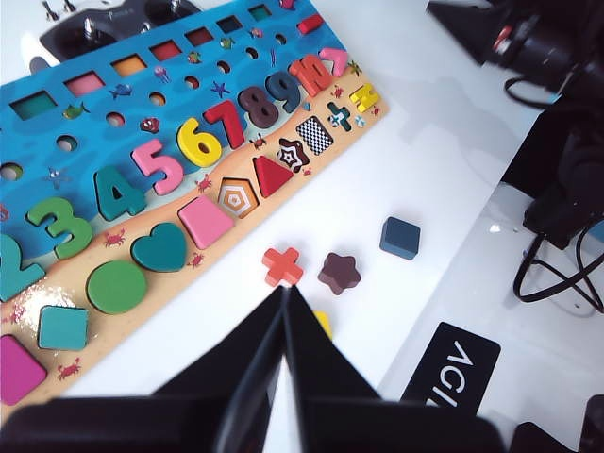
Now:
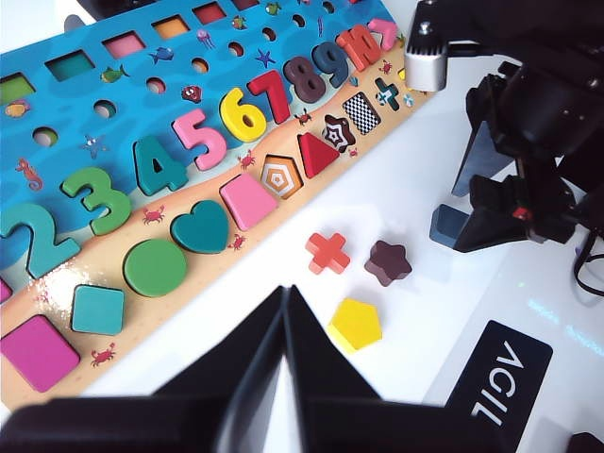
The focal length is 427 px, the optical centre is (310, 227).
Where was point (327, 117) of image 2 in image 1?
[282, 140]
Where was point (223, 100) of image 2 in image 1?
[179, 130]
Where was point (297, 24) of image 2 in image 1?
[251, 56]
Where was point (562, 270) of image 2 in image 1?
[508, 272]
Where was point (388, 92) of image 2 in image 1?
[340, 115]
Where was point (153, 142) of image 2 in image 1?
[112, 171]
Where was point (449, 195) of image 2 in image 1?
[397, 208]
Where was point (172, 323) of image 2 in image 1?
[133, 338]
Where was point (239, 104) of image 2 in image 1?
[195, 132]
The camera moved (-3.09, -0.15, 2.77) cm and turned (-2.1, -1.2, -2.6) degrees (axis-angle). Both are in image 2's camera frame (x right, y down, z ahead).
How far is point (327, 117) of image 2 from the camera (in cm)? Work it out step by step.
Match in image 1: (282, 140)
Lens distortion: small
With the camera's turn undone = (282, 140) rotated by (2.1, 1.2, 2.6) degrees = (295, 123)
Disparity in x = 295 − 327 = -32 px
Pixels from centre = 295 − 310 = -15 px
Depth = (focal length × move right − pixels from centre × move ahead) ÷ disparity = (427 × (-3.09) − (-15) × 2.77) ÷ (-32) = (-1319.43 − (-41.55)) ÷ (-32) = -1277.88 ÷ (-32) = 39.9 cm
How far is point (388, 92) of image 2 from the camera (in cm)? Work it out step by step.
Match in image 1: (340, 115)
Lens distortion: small
With the camera's turn undone = (340, 115) rotated by (2.1, 1.2, 2.6) degrees = (355, 100)
Disparity in x = 355 − 388 = -33 px
Pixels from centre = 355 − 310 = 45 px
Depth = (focal length × move right − pixels from centre × move ahead) ÷ disparity = (427 × (-3.09) − 45 × 2.77) ÷ (-33) = (-1319.43 − 124.65) ÷ (-33) = -1444.08 ÷ (-33) = 43.8 cm
